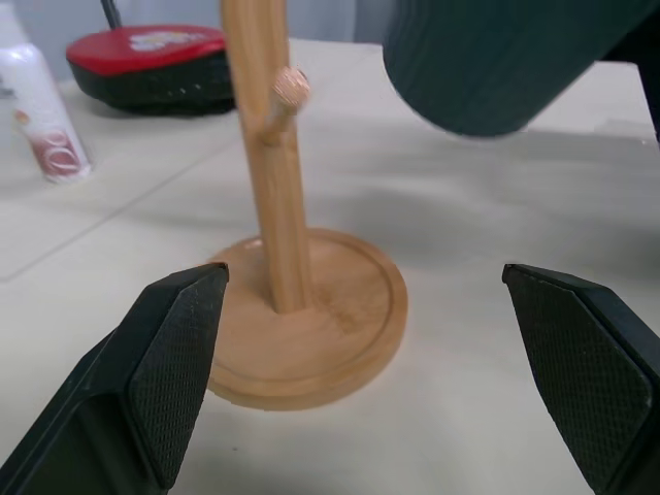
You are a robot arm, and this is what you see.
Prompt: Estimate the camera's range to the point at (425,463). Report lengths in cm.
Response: 15.6 centimeters.

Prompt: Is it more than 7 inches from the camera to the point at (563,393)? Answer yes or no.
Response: No.

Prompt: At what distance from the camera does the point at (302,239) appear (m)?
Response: 0.190 meters.

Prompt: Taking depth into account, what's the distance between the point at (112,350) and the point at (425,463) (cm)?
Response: 13.5 centimeters.

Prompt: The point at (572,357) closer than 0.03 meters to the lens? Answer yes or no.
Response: No.

